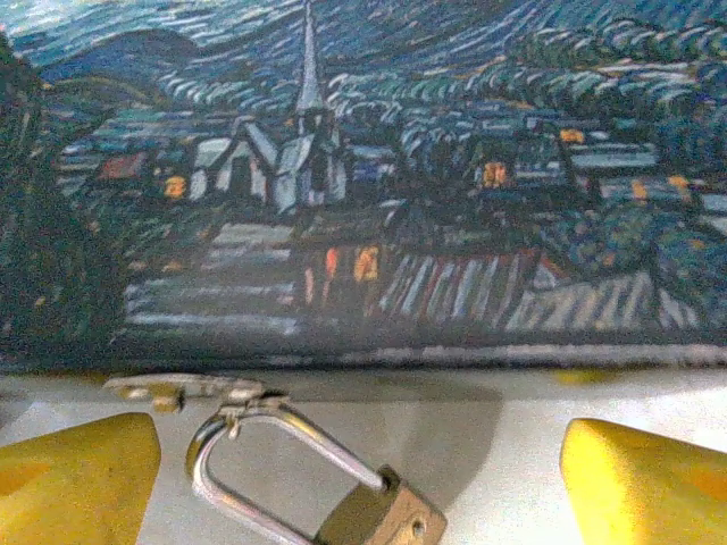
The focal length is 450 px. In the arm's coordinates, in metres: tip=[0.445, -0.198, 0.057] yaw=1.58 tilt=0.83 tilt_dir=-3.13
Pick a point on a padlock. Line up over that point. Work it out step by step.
Padlock: at (381, 517)
Going straight down, the gripper lands at: (359, 442)
Offset right in the picture ≈ 0.006 m
Offset up in the picture ≈ -0.017 m
Picture right, in the arm's axes = (cos(yaw), sin(yaw)) = (cos(1.58), sin(1.58)) = (-0.009, 1.000)
Picture up, in the arm's axes = (-sin(yaw), cos(yaw)) = (-1.000, -0.009)
Move = offset right * picture right + offset up * picture up = 0.006 * (-0.009, 1.000) + (-0.017) * (-1.000, -0.009) = (0.017, 0.006) m
Target = tip + move = (0.445, -0.198) + (0.017, 0.006) = (0.462, -0.192) m
Length of the move = sqrt(0.017^2 + 0.006^2) = 0.018 m
Lined up already (within 0.02 m)? 0.018 < 0.02, so yes
